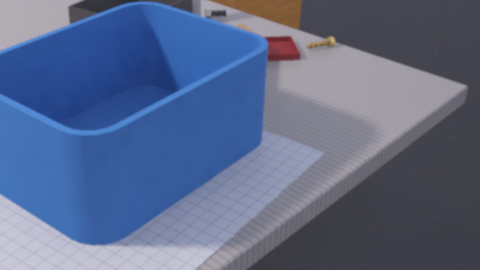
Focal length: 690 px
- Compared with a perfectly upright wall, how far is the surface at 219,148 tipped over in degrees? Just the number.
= 0
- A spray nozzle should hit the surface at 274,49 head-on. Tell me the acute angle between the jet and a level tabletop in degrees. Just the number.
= 83
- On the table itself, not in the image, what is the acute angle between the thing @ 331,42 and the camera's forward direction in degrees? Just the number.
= 62
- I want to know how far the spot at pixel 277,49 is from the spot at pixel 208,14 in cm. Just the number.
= 15.7
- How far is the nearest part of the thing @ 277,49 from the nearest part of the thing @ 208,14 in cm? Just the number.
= 10.6
